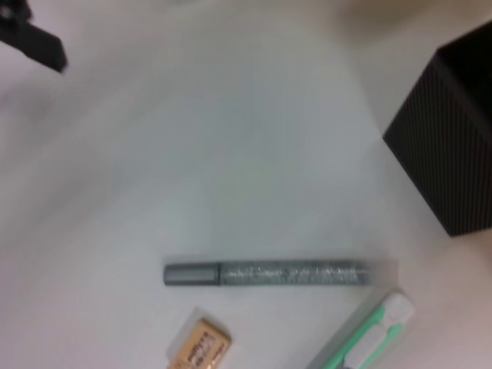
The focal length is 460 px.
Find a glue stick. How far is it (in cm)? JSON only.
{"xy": [270, 274], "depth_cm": 26.1}
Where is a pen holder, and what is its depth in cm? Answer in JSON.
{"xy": [453, 161], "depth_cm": 21.0}
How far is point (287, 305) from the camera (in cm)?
26.5
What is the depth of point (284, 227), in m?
0.274
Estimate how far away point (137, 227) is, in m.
0.283
